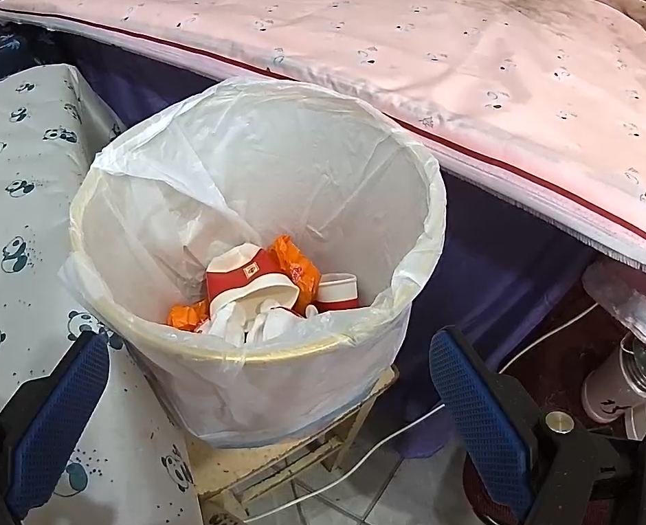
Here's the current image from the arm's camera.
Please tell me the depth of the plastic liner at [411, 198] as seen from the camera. around 302 mm
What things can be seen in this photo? There is a lined trash bin with paper cups and wrappers in it, a wooden stand, patterned cloths, a white cable, a tumbler and two gripper fingers.
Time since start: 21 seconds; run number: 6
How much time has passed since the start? 21 seconds have passed since the start.
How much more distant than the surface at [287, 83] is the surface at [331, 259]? around 110 mm
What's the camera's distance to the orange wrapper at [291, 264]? around 416 mm
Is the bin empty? No, it has trash in it.
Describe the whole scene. A bin with a translucent white bag sits on a low wooden stand, holding red and white paper cups, crumpled white pieces and orange wrappers. Surfaces covered in pink and pale patterned cloth are around it, with dark purple fabric hanging behind. A white cable runs across the tiled floor, and two dark gripper fingers with blue pads reach in from the bottom corners.
